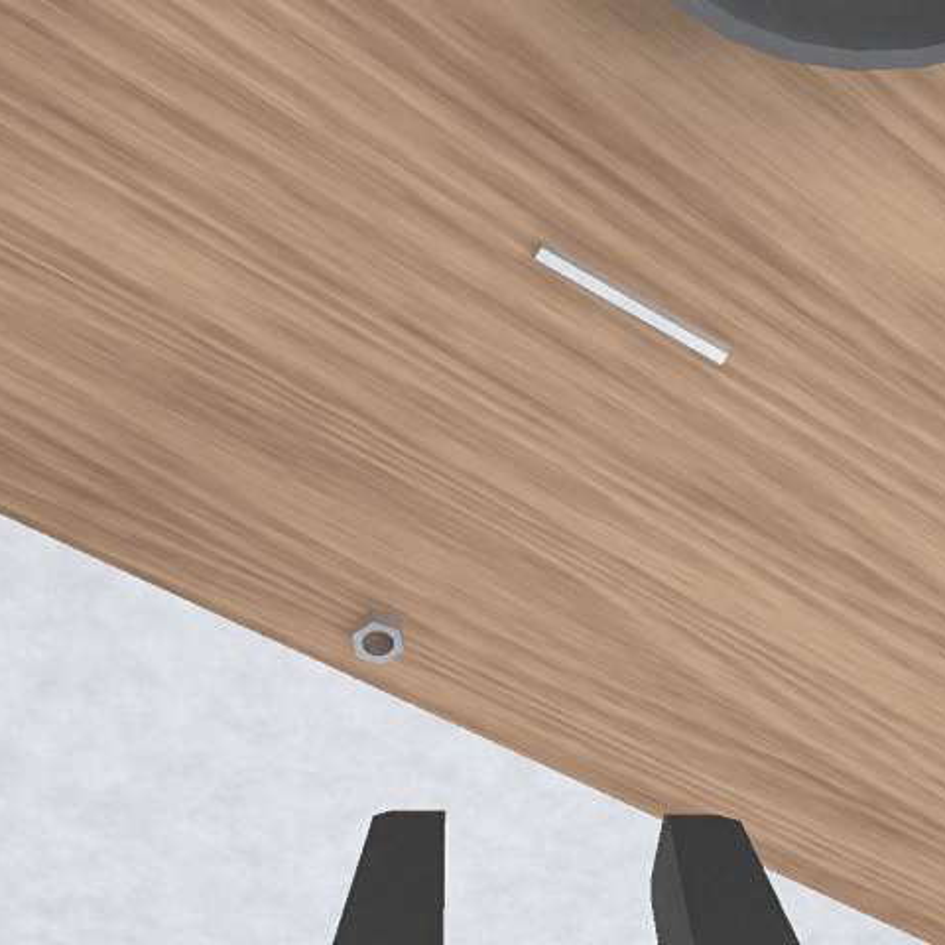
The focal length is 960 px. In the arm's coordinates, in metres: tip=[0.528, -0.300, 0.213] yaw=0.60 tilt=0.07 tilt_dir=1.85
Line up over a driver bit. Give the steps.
Driver bit: at (629, 302)
Going straight down, the gripper lands at: (493, 337)
Offset right in the picture ≈ 0.030 m
Offset up in the picture ≈ 0.011 m
Picture right, in the arm's axes = (cos(yaw), sin(yaw)) = (cos(0.60), sin(0.60)) = (0.825, 0.565)
Picture up, in the arm's axes = (-sin(yaw), cos(yaw)) = (-0.565, 0.825)
Move = offset right · picture right + offset up · picture up = 0.030 · (0.825, 0.565) + 0.011 · (-0.565, 0.825) = (0.019, 0.026) m
Target = tip + move = (0.528, -0.300) + (0.019, 0.026) = (0.547, -0.274) m
Length of the move = √(0.019² + 0.026²) = 0.032 m
Lined up before the move (within 0.02 m)? 0.032 ≥ 0.02, so no
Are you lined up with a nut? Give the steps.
Nut: at (378, 646)
Going straight down, the gripper lands at: (493, 337)
Offset right in the picture ≈ -0.029 m
Offset up in the picture ≈ -0.090 m
Picture right, in the arm's axes = (cos(yaw), sin(yaw)) = (cos(0.60), sin(0.60)) = (0.825, 0.565)
Picture up, in the arm's axes = (-sin(yaw), cos(yaw)) = (-0.565, 0.825)
Move = offset right · picture right + offset up · picture up = -0.029 · (0.825, 0.565) + (-0.090) · (-0.565, 0.825) = (0.027, -0.091) m
Target = tip + move = (0.528, -0.300) + (0.027, -0.091) = (0.555, -0.391) m
Length of the move = √(0.027² + (-0.091)²) = 0.095 m
Lined up (within 0.02 m)? 0.095 ≥ 0.02, so no
